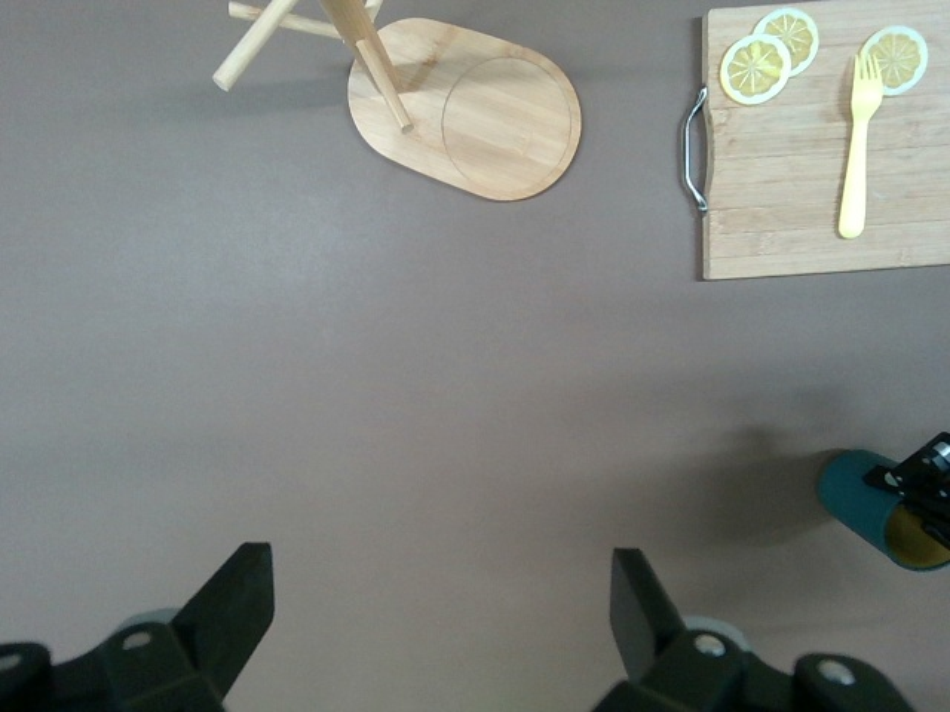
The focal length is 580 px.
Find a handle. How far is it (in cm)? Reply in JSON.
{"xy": [855, 177], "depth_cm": 52.1}
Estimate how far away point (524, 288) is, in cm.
56.4
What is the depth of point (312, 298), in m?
0.568
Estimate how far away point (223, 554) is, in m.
0.613
